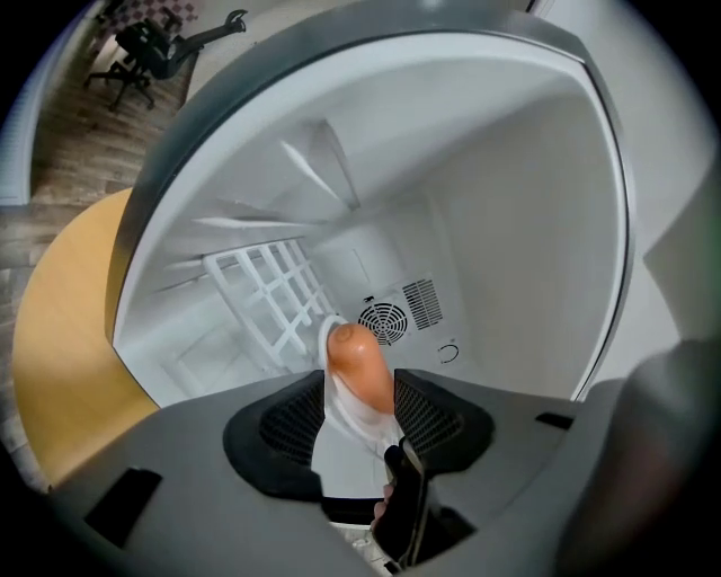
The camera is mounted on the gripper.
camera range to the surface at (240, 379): 236 millimetres.
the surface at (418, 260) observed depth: 241 millimetres.
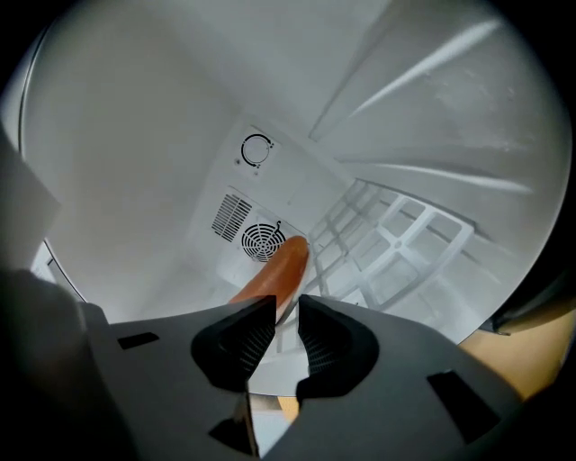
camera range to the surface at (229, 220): 228 millimetres.
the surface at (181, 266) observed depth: 261 millimetres.
